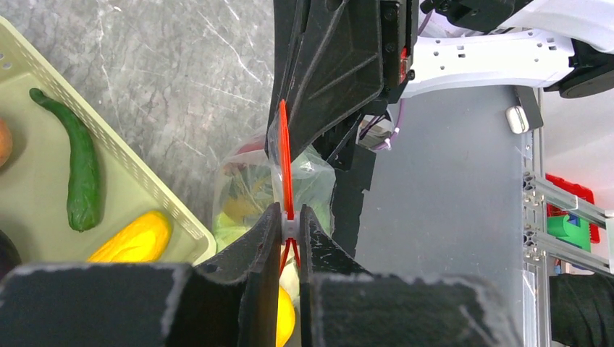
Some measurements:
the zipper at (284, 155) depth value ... 15.1 cm.
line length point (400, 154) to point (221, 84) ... 31.1 cm.
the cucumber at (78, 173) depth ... 31.4 cm.
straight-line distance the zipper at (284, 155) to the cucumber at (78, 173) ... 27.5 cm.
